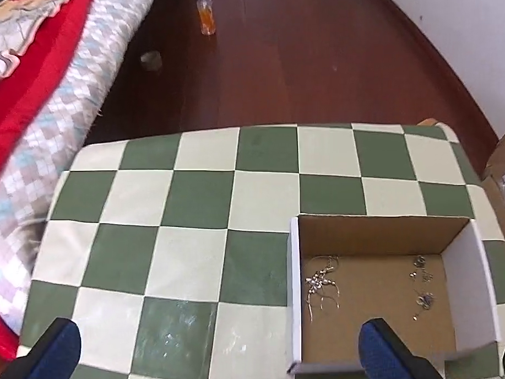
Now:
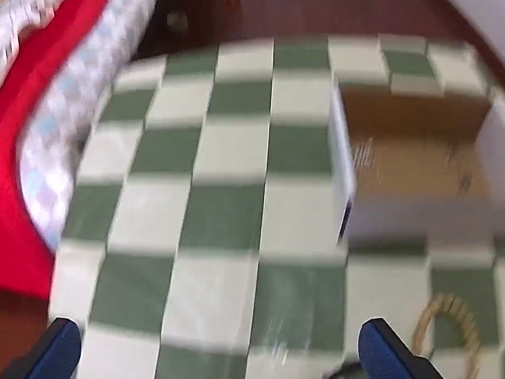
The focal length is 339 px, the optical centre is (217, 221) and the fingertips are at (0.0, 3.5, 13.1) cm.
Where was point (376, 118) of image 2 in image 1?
[336, 243]
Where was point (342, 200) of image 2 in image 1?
[290, 349]
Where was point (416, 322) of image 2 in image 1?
out of view
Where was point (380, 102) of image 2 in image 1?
[341, 228]
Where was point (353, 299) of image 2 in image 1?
out of view
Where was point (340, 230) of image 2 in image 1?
[288, 370]
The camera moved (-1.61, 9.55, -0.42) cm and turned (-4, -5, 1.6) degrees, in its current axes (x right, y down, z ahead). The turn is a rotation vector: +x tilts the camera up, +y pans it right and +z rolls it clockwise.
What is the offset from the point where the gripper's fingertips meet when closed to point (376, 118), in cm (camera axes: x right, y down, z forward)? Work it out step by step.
In image 1: (336, 243)
Lens distortion: too large to triangulate
Estimated depth ≈ 29.4 cm
Right of the camera ≈ 15.6 cm
Down from the camera ≈ -10.1 cm
Offset = (right, down, depth) - fingertips = (15.6, -10.1, 29.4) - (0.0, 3.5, 13.1) = (15.6, -13.6, 16.3) cm
Between the fingers? no
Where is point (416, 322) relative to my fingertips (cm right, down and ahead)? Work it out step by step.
In image 1: out of view, so can't triangulate
Estimated depth ≈ 23.4 cm
Right of the camera ≈ 16.3 cm
Down from the camera ≈ 8.3 cm
Offset = (right, down, depth) - fingertips = (16.3, 8.3, 23.4) - (0.0, 3.5, 13.1) = (16.3, 4.8, 10.3) cm
Between the fingers? no
